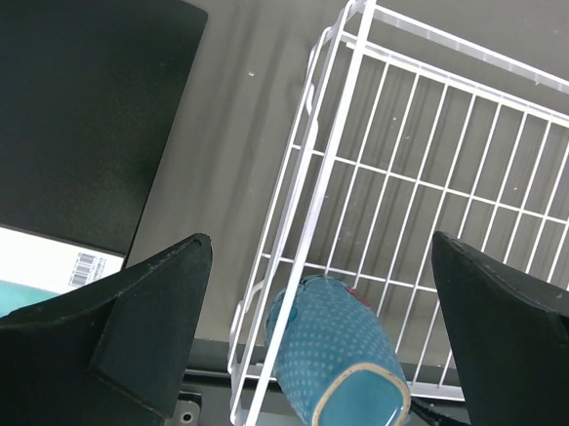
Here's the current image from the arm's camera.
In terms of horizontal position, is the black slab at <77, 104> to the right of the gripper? no
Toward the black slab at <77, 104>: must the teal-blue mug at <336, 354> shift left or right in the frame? left
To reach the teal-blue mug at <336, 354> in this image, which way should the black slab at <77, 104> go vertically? down
